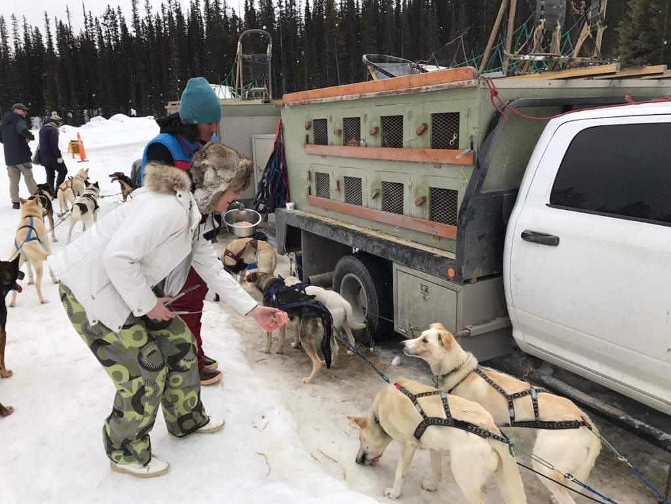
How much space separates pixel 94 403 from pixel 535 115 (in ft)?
11.9

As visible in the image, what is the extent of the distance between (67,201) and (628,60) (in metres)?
27.9

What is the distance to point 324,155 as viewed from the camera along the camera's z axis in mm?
4832

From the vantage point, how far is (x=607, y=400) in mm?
2957

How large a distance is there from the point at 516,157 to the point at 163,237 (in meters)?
2.24

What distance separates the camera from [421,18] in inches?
2111

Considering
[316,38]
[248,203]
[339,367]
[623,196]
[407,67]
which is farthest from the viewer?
[316,38]

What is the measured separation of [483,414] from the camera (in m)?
2.45

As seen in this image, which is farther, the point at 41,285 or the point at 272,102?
the point at 272,102

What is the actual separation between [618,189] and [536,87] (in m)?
1.03

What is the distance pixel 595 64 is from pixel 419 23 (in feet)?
181

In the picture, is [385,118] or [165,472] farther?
[385,118]

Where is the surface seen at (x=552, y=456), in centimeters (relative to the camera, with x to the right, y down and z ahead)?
(107, 100, 244)

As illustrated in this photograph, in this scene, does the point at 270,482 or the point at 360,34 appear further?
the point at 360,34

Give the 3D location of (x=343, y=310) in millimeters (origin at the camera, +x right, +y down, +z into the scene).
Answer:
(67, 523, 4422)

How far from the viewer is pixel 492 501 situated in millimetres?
2752

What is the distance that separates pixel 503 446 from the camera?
2.33 meters

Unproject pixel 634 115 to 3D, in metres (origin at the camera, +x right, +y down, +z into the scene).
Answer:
(1.54, -0.70, 2.55)

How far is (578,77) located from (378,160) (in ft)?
5.90

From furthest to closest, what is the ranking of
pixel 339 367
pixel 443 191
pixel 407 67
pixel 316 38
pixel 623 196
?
1. pixel 316 38
2. pixel 407 67
3. pixel 339 367
4. pixel 443 191
5. pixel 623 196

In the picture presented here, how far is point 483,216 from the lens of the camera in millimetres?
3199

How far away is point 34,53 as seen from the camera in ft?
191

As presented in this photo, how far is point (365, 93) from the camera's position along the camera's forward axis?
13.5ft
